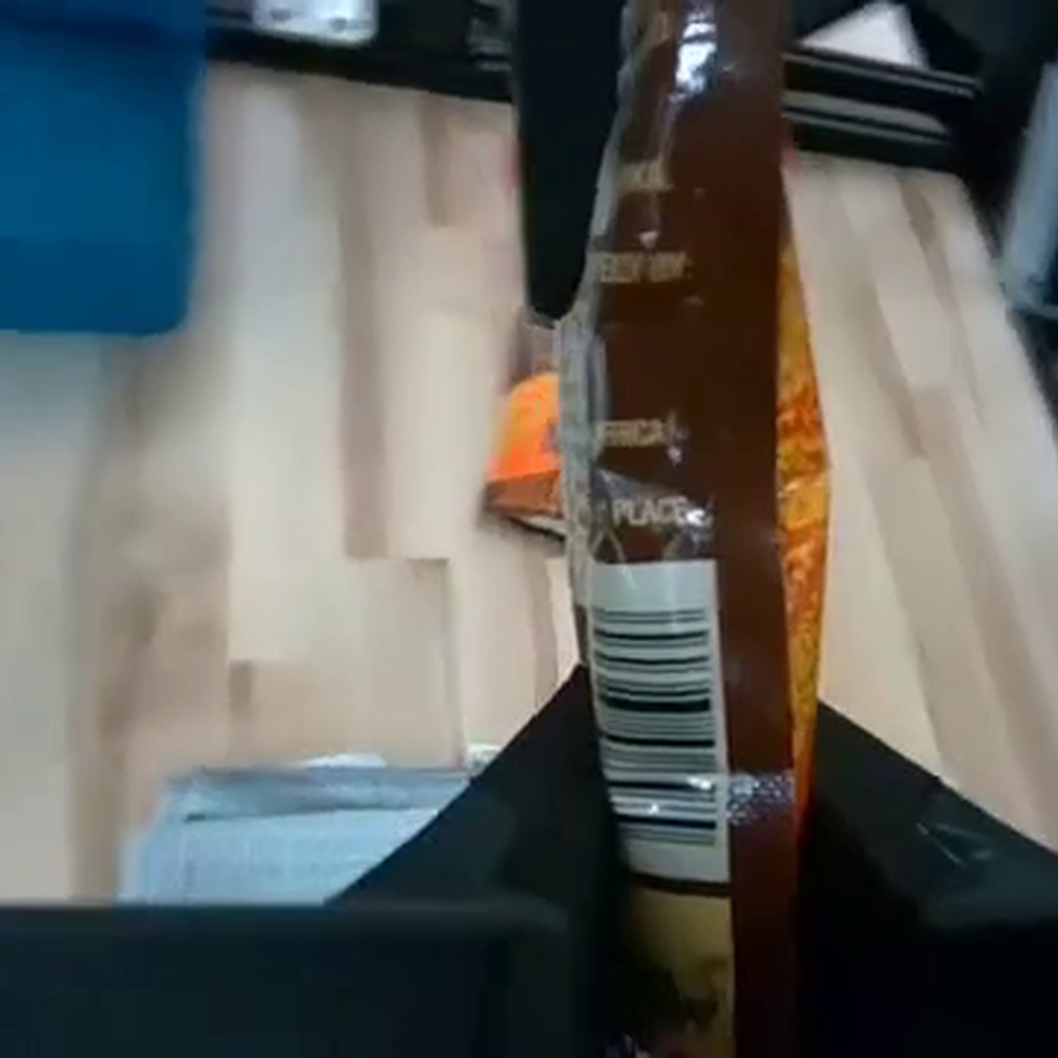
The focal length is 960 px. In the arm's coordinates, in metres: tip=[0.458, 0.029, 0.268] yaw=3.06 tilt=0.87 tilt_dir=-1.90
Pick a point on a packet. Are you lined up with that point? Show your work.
Packet: at (689, 439)
Where the gripper would land if it went straight down: (410, 934)
Offset right in the picture ≈ -0.017 m (measured in the arm's xy plane; from this camera angle, the point appears right of the landing spot)
Offset up in the picture ≈ 0.003 m
Picture right, in the arm's axes = (cos(yaw), sin(yaw)) = (cos(3.06), sin(3.06)) = (-0.997, 0.082)
Picture up, in the arm's axes = (-sin(yaw), cos(yaw)) = (-0.082, -0.997)
Move = offset right × picture right + offset up × picture up = -0.017 × (-0.997, 0.082) + 0.003 × (-0.082, -0.997) = (0.017, -0.004) m
Target = tip + move = (0.458, 0.029) + (0.017, -0.004) = (0.475, 0.025) m
Length of the move = √(0.017² + (-0.004)²) = 0.017 m
Lined up (within 0.02 m)? 0.017 < 0.02, so yes
